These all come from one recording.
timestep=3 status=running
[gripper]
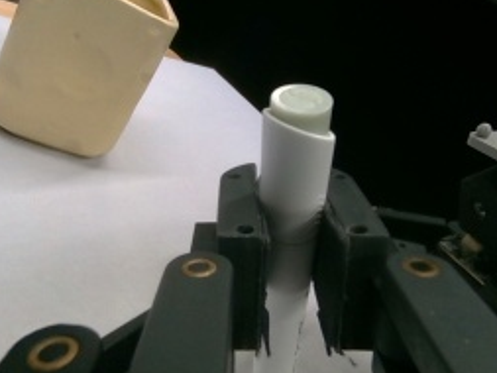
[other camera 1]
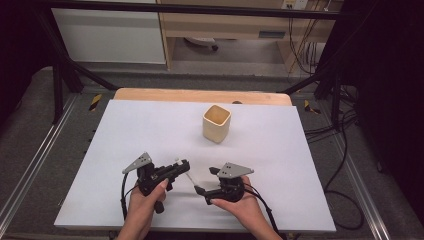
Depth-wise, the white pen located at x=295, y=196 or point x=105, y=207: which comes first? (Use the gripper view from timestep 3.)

the white pen located at x=295, y=196

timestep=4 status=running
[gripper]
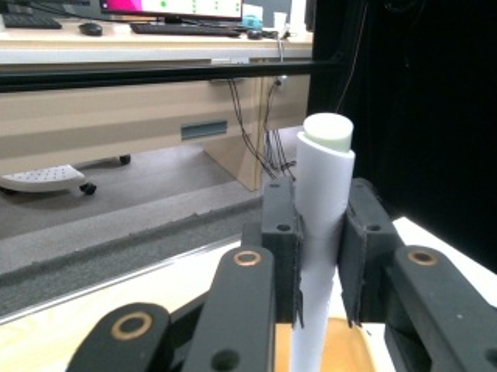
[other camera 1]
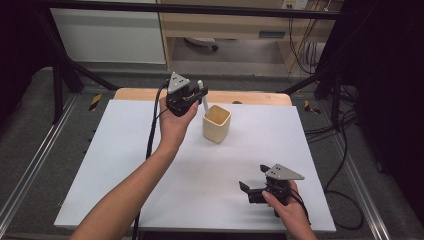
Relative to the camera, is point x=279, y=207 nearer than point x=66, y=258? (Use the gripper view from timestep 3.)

yep

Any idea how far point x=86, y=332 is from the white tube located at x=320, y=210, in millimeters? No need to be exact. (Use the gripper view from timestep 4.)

around 364 mm

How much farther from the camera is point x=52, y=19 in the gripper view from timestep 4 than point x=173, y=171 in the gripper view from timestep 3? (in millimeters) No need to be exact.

1019 mm

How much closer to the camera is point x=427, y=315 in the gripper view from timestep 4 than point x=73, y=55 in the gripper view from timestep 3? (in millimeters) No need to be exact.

182 mm

